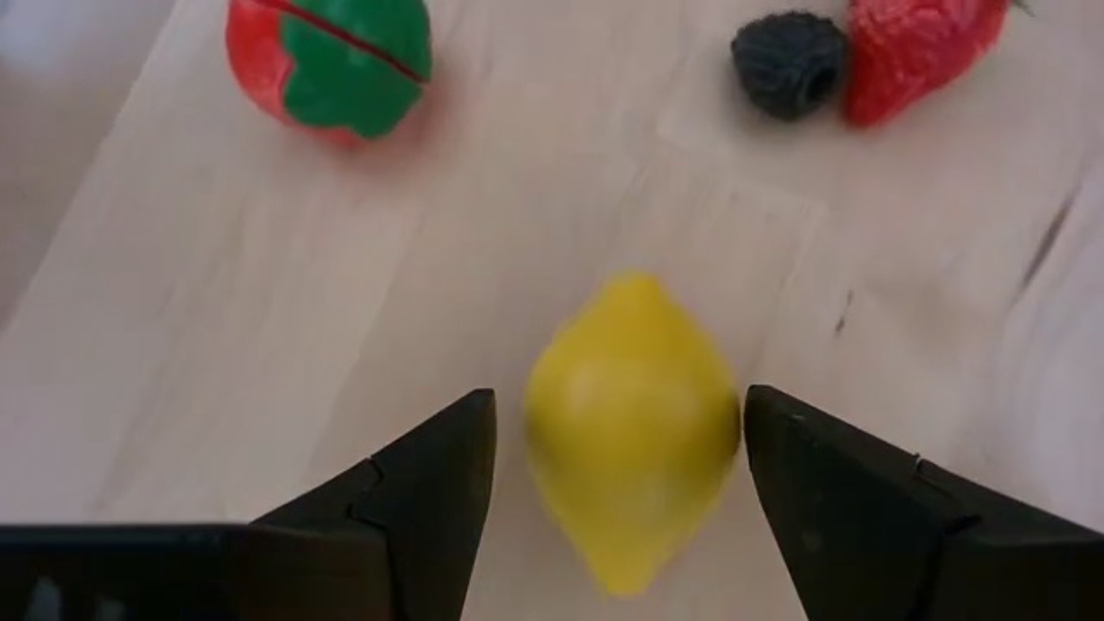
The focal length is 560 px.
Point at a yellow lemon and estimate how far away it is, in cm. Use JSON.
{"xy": [633, 425], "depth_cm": 10.0}
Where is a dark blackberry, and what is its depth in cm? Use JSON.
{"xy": [792, 64], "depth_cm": 12.8}
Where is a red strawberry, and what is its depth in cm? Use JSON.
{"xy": [918, 54], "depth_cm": 12.1}
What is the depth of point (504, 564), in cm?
13.9
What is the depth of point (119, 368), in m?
0.15
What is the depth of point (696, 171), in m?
0.14
